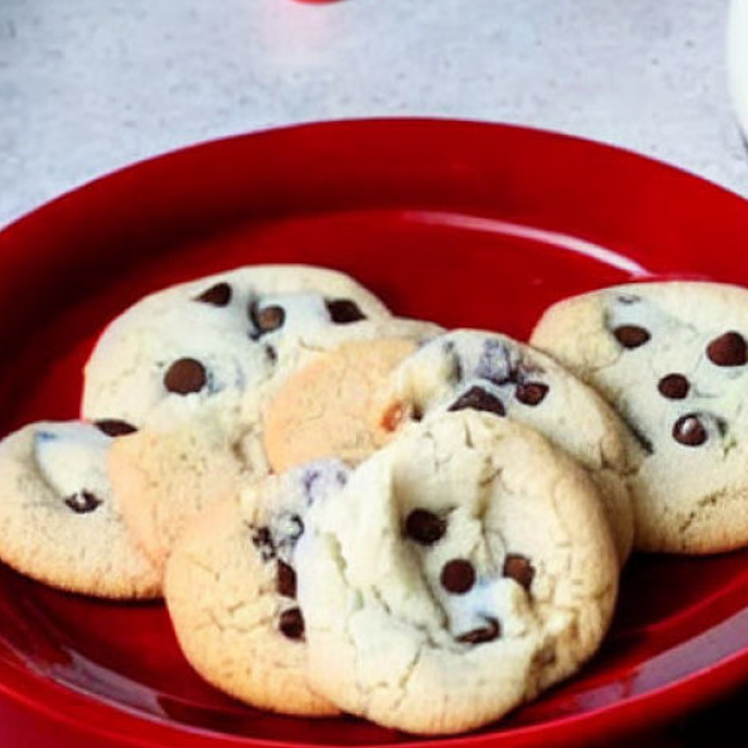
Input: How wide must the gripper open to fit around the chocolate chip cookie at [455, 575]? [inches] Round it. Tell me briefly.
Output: About 2 inches across.
